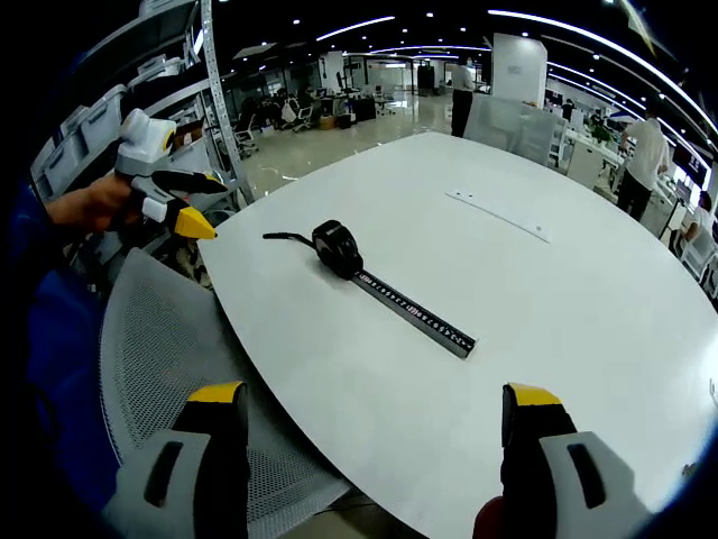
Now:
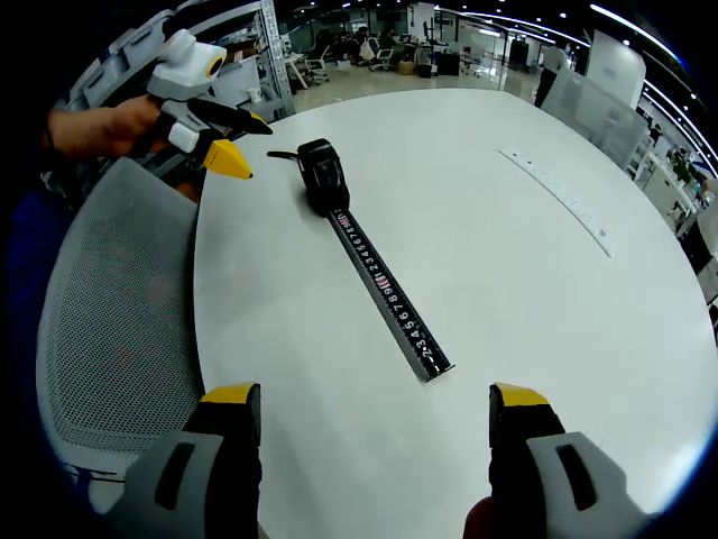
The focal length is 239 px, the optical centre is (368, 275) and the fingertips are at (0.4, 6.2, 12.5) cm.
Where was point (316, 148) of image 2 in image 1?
[332, 230]
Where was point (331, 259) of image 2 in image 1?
[369, 308]
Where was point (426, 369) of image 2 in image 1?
[463, 348]
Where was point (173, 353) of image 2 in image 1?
[258, 418]
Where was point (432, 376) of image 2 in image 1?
[468, 352]
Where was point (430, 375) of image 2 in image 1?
[467, 352]
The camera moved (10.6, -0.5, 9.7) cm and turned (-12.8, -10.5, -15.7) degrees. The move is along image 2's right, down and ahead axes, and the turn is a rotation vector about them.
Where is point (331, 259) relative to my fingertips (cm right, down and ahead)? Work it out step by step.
In image 1: (369, 308)
Lens distortion: small
Without the rotation = (369, 308) rotated by (12.8, 10.5, 15.7) degrees = (411, 260)
Shift in x = 411 − 331 = 80 px
Pixels from centre = 411 − 368 = 43 px
Depth = (focal length × move right − pixels from centre × move ahead) / shift = (239 × 10.6 − 43 × 9.7) / 80 = (2533.4 − 417.1) / 80 = 2116.3 / 80 = 26.5 cm
Right of the camera = (x − centre x) × depth / focal length = (331 − 368) × 26.5 / 239 = -4.1 cm
Down from the camera = (y − centre y) × depth / focal length = (259 − 275) × 26.5 / 239 = -1.8 cm
From the fingertips = (right, down, depth) − fingertips = (-4.1, -1.8, 26.5) − (0.4, 6.2, 12.5) = (-4.5, -8.0, 14.0) cm
Is that point where the fingertips would close? no
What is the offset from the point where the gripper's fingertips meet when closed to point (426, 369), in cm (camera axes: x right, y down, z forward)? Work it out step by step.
In image 1: (463, 348)
Lens distortion: too large to triangulate
Estimated depth ≈ 18.2 cm
Right of the camera ≈ 4.8 cm
Down from the camera ≈ 7.7 cm
From the fingertips = (right, down, depth) − fingertips = (4.8, 7.7, 18.2) − (0.4, 6.2, 12.5) = (4.4, 1.5, 5.7) cm
Is that point where the fingertips would close? no
